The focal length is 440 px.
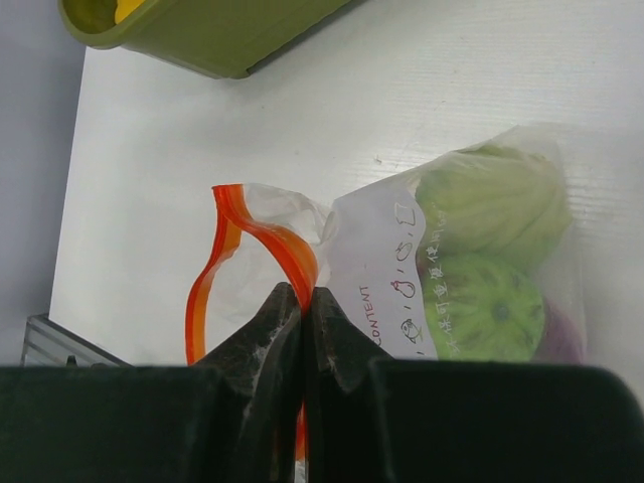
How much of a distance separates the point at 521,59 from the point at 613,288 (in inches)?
7.27

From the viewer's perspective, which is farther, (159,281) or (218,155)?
(159,281)

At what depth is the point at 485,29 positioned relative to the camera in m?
0.355

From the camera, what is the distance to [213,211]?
0.500 m

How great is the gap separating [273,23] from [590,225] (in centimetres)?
31.0

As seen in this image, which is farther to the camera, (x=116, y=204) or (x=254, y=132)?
(x=116, y=204)

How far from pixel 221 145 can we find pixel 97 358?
352 millimetres

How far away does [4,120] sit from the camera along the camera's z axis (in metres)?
0.585

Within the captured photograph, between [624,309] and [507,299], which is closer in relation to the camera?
[507,299]

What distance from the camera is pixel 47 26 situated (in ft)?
1.985

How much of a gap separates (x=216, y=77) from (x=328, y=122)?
0.448 feet

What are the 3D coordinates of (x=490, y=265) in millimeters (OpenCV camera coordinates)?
(99, 14, 257)

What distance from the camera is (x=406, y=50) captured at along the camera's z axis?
1.274 feet

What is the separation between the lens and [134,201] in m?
0.572

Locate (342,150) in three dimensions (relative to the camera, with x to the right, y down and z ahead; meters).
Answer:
(0.020, -0.088, 0.418)

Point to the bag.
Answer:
[369, 242]

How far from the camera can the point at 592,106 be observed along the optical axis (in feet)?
1.042

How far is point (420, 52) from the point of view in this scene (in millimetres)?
382
